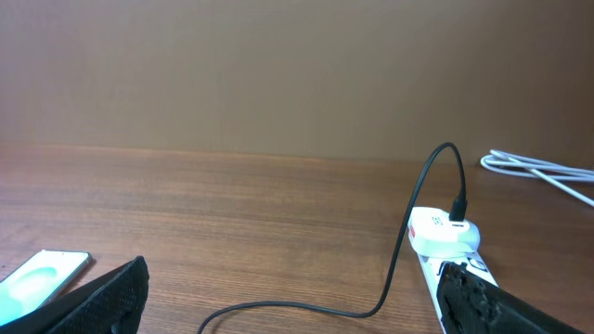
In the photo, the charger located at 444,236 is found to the right of the gripper.
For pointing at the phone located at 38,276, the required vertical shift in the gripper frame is down.
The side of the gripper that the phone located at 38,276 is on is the left.
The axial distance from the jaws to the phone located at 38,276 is 173 mm.
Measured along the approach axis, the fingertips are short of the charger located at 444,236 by 190 mm.
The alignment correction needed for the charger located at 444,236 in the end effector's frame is 160 mm to the right and 130 mm down.
